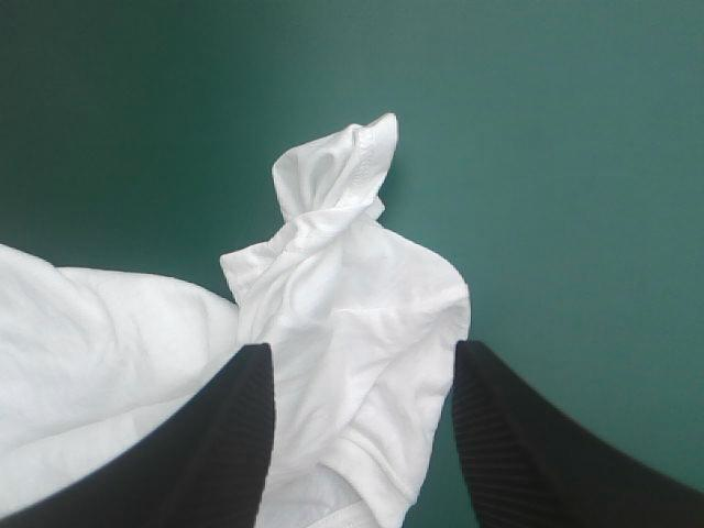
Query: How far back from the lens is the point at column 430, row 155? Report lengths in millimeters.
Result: 305
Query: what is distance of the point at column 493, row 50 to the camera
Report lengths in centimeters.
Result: 30.5
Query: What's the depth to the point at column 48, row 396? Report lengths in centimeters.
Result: 31.6
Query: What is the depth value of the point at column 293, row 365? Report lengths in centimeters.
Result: 29.1
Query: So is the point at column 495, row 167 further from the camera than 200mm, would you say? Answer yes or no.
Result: yes
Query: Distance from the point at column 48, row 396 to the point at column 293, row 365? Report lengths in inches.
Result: 5.8
